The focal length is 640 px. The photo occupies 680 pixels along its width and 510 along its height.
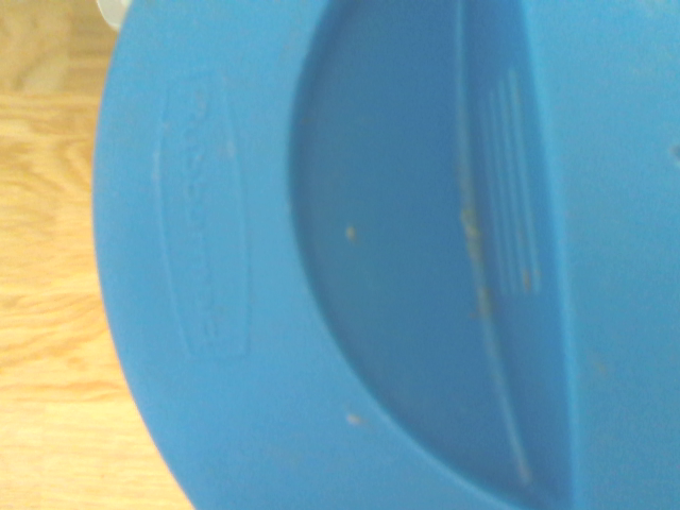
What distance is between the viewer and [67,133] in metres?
0.321

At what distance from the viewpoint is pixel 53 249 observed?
31.3 centimetres

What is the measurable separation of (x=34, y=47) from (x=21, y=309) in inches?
5.18

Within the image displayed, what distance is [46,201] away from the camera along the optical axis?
317 mm

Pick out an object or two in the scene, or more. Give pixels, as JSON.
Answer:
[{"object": "blue lid", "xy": [319, 255]}]

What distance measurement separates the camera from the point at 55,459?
0.987 ft

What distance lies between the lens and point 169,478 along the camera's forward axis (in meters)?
0.301

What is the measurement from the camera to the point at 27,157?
31.9 cm

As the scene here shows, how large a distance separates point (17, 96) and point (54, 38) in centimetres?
3.5

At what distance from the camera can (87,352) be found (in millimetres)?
307

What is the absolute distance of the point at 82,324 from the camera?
30.9 cm

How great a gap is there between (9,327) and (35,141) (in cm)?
9.1

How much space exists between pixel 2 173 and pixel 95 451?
14.1cm

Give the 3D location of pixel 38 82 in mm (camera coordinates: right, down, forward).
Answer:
(-151, -83, 324)

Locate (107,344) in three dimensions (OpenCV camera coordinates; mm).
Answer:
(-111, 45, 308)
